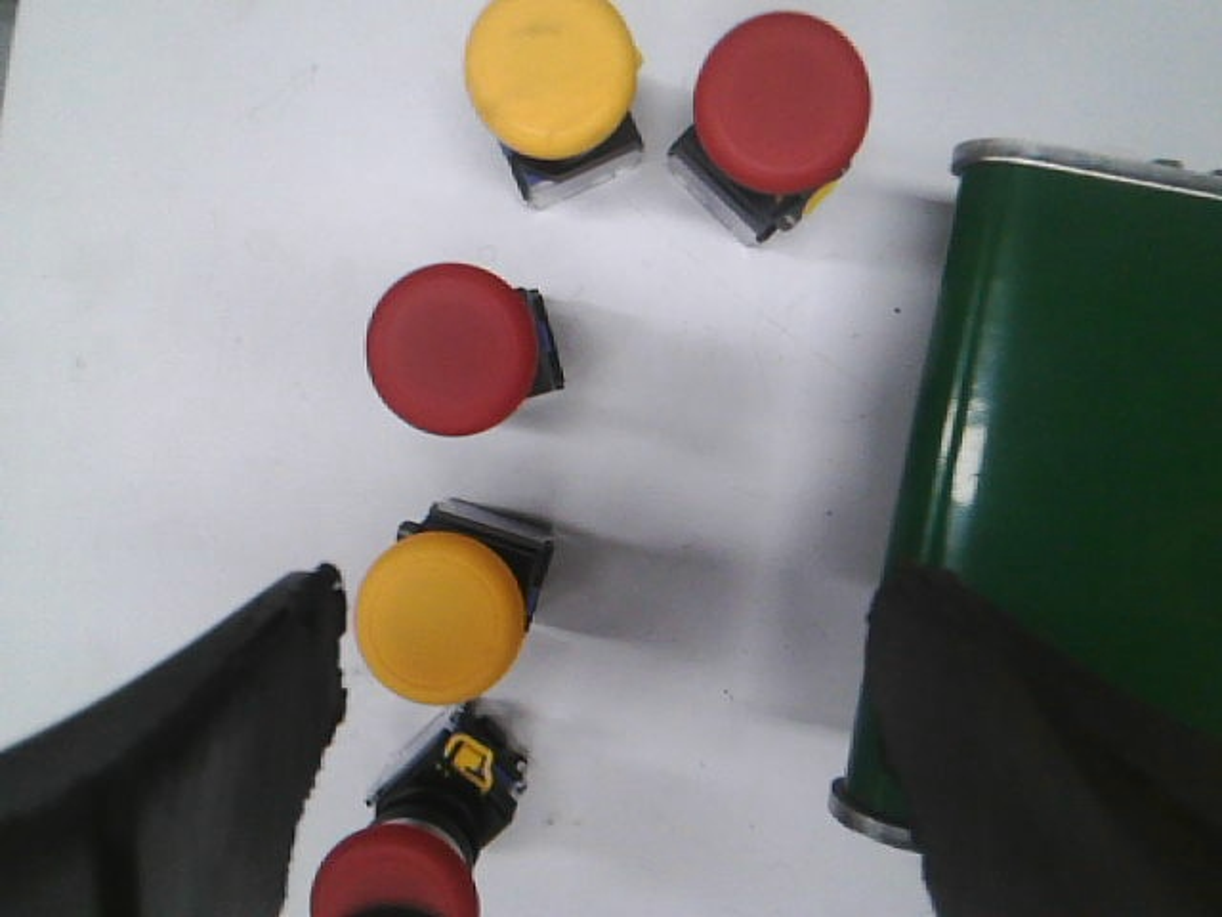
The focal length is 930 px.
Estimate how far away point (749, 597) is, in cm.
28.0
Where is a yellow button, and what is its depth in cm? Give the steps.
Location: (554, 65)
Endpoints: (466, 80), (634, 80)
Apparent size = 634 - 466 = 168 px
Physical size ≈ 3.7 cm
Depth = focal length · physical size / apparent size = 930 · 3.7 / 168 = 20.5 cm
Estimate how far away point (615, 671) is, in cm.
28.2
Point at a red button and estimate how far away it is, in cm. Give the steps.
Location: (783, 86)
Endpoints: (695, 104), (869, 104)
Apparent size = 869 - 695 = 174 px
Physical size ≈ 3.7 cm
Depth = focal length · physical size / apparent size = 930 · 3.7 / 174 = 19.8 cm
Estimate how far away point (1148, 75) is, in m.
0.274
